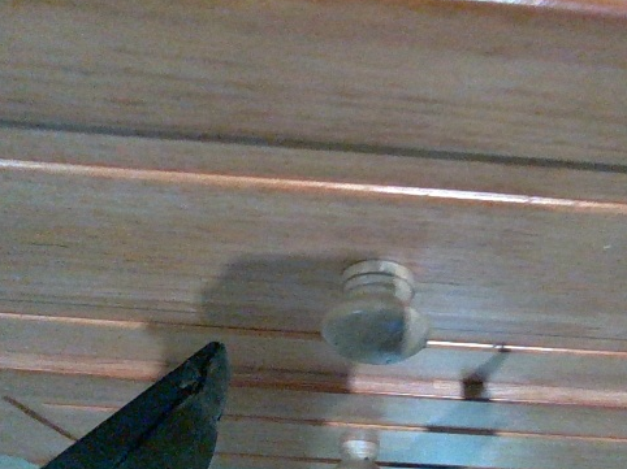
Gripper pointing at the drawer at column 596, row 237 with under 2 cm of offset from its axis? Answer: No.
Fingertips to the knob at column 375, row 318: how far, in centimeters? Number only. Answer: 1.6
